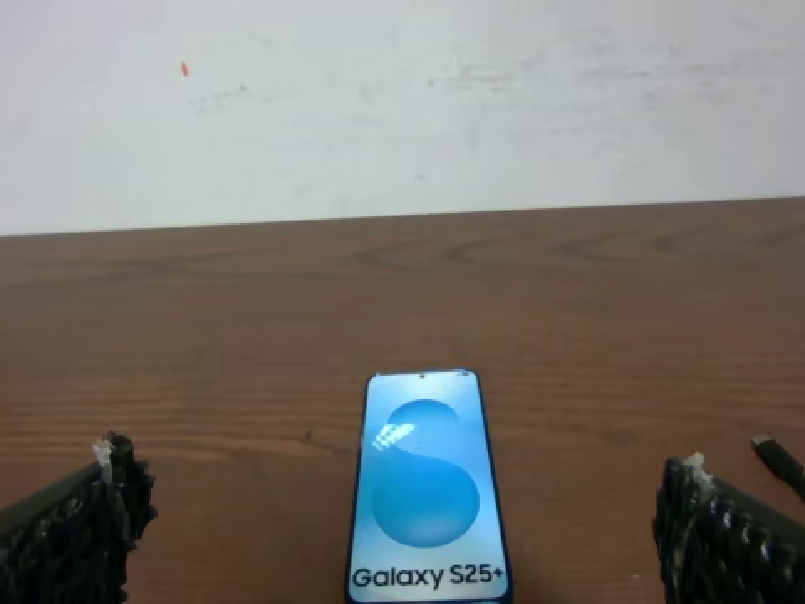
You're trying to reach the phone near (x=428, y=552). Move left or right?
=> right
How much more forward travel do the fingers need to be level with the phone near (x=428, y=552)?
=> around 4.2 in
